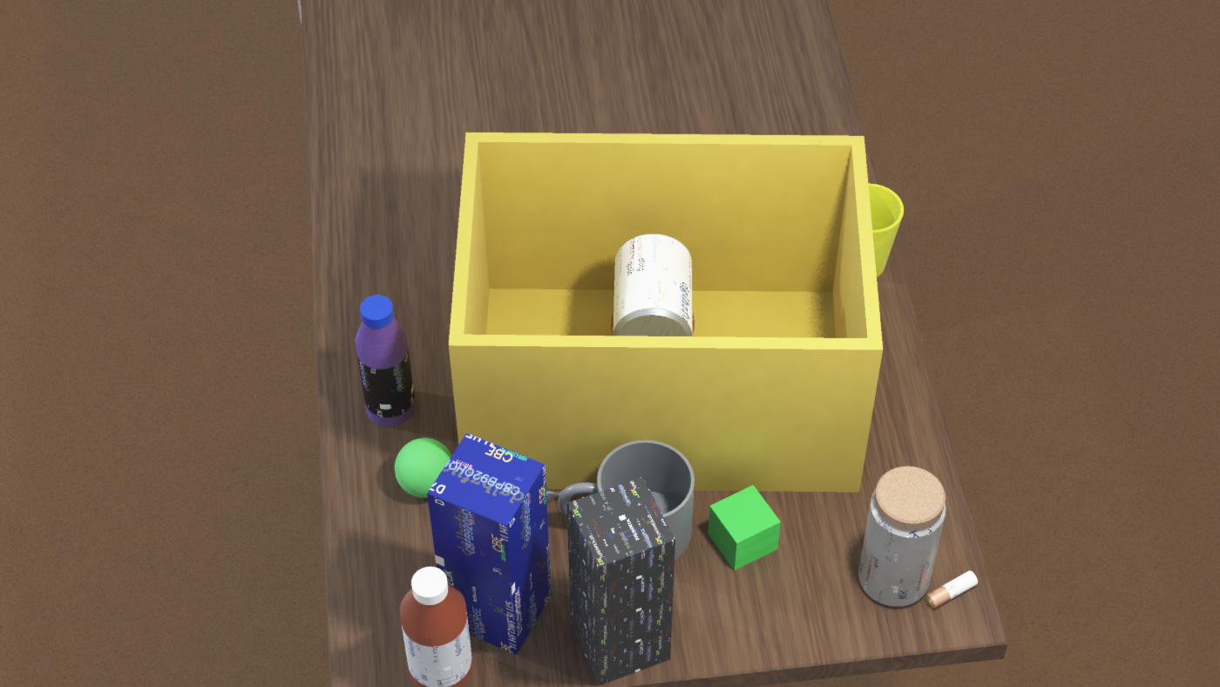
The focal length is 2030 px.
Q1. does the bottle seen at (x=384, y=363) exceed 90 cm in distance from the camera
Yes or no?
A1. yes

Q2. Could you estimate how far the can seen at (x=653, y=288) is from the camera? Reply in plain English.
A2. The can seen at (x=653, y=288) has a depth from the camera of 189 cm.

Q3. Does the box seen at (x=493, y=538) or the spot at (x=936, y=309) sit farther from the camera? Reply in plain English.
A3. Measured from the camera, the farther of the box seen at (x=493, y=538) and the spot at (x=936, y=309) is the spot at (x=936, y=309).

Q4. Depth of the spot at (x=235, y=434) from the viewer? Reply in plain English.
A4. The spot at (x=235, y=434) has a depth from the camera of 312 cm.

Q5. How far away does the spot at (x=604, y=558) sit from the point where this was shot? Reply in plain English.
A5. The estimated depth of the spot at (x=604, y=558) from the camera is 167 cm.

